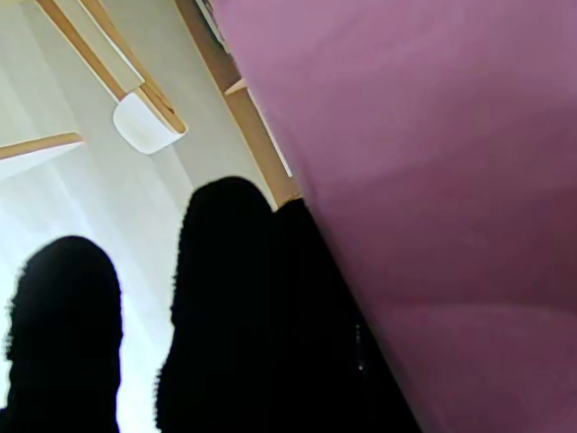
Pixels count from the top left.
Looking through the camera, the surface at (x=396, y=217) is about 8.9 centimetres away.
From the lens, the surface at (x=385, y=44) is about 8.0 centimetres away.
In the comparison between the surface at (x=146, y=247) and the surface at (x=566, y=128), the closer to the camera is the surface at (x=566, y=128).
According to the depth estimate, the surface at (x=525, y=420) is 9.0 centimetres from the camera.
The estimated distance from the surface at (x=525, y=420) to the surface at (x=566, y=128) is 5.2 centimetres.
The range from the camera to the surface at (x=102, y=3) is 46.0 centimetres.
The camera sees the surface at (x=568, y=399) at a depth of 8.5 centimetres.
